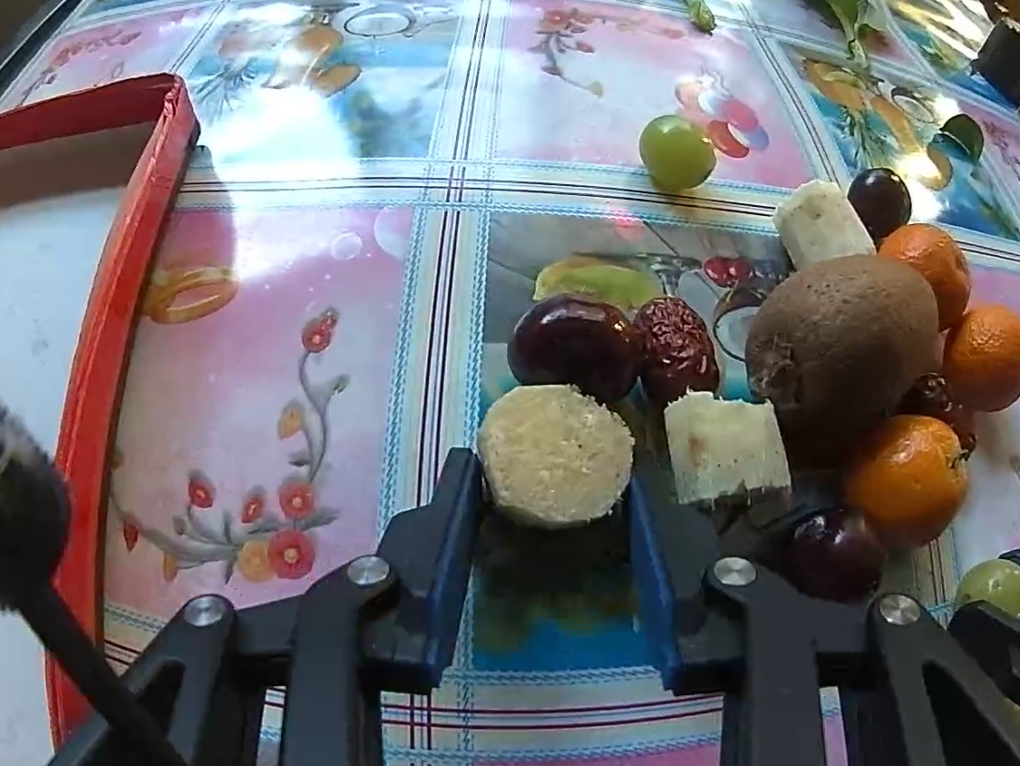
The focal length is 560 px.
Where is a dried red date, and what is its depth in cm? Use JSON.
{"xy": [681, 360], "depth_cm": 13.0}
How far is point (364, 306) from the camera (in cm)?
14.6
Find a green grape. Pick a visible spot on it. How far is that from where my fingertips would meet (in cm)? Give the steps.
Where the fingertips would meet: pixel (550, 467), depth ≈ 13.1 cm
Green grape: pixel (675, 152), depth ≈ 16.8 cm
Forward = object depth − fingertip depth = 16.8 − 13.1 = 3.7 cm
Right of the fingertips ≈ 3.9 cm
Down from the fingertips ≈ -8.8 cm
Straight-line distance = √(forward² + right² + down²) = √(3.7² + 3.9² + (-8.8)²) = 10.3 cm
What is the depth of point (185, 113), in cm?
15.0
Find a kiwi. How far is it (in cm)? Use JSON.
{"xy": [841, 336], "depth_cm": 11.3}
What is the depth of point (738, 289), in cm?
16.3
